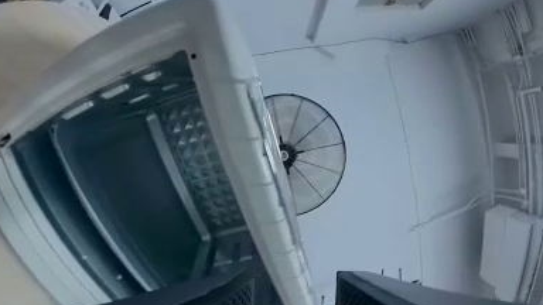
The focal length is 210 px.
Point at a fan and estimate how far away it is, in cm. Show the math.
Location: (311, 139)
Opposite edges: (297, 95), (327, 199)
Size in pixels = √((327 − 297)² + (199 − 95)²) = 108 px
Real size ≈ 70.0 cm
Distance from the camera = focal length × real size ÷ size in pixels = 210 × 70.0 ÷ 108 = 136.1 cm
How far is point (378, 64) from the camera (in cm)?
170.5
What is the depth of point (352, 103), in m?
1.708
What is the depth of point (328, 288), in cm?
184.4
